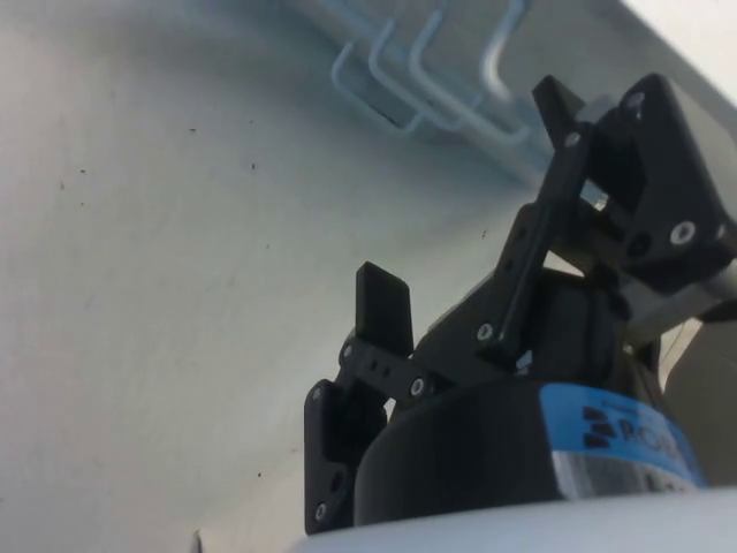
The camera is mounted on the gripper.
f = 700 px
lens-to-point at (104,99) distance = 466 millimeters.
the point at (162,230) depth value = 499 millimeters.
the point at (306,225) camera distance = 522 millimeters.
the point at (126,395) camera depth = 527 millimeters.
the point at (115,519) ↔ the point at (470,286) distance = 336 millimeters.
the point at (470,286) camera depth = 568 millimeters.
